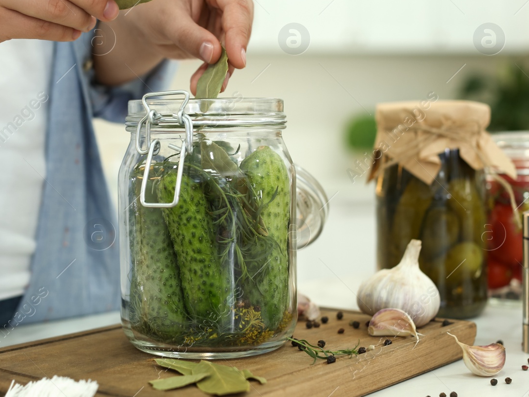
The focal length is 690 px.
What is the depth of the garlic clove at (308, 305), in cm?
73.8
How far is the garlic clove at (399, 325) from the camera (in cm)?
67.0
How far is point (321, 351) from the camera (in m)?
0.593
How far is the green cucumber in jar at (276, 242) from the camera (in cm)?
57.9
